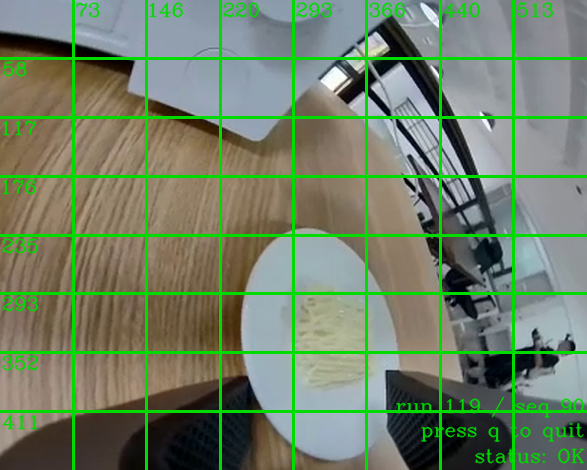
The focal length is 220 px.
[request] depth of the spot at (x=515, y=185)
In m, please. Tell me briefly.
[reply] 3.61 m, roughly.
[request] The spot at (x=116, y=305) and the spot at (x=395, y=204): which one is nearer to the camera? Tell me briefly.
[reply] It's the spot at (x=116, y=305).
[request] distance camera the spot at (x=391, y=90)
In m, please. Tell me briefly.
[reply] 6.22 m.
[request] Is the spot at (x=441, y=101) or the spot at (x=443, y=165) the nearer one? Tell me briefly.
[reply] Closer: the spot at (x=441, y=101)
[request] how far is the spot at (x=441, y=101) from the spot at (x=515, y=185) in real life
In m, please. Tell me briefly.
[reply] 5.29 m
